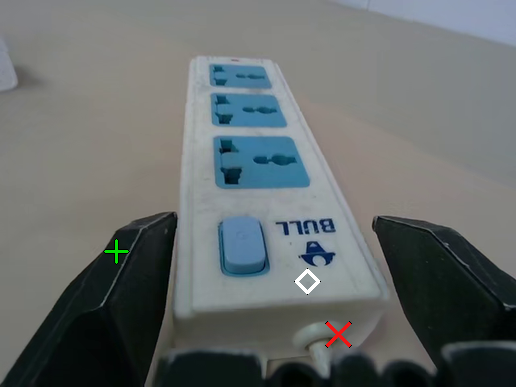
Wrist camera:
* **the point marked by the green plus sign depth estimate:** 72 millimetres
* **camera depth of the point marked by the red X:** 91 millimetres
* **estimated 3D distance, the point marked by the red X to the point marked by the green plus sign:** 65 millimetres
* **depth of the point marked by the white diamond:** 85 millimetres
